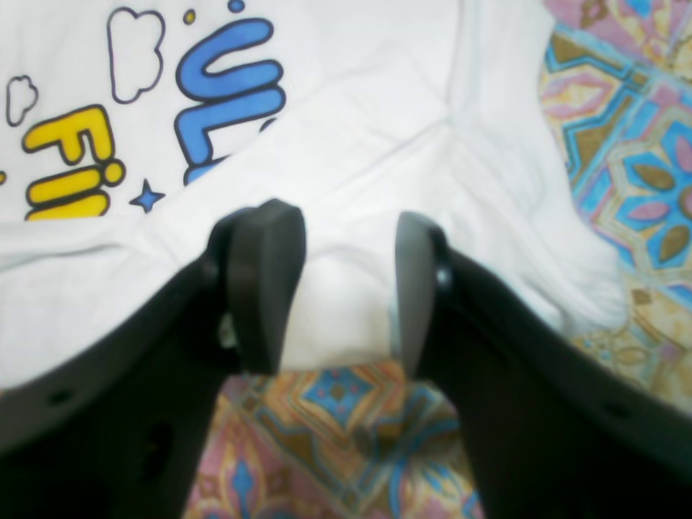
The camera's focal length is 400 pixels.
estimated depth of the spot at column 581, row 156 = 20 cm.
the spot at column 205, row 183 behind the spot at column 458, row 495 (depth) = 5 cm.
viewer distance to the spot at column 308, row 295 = 22 cm.
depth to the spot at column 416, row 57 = 23 cm.
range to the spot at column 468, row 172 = 21 cm.
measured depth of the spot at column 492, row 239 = 20 cm.
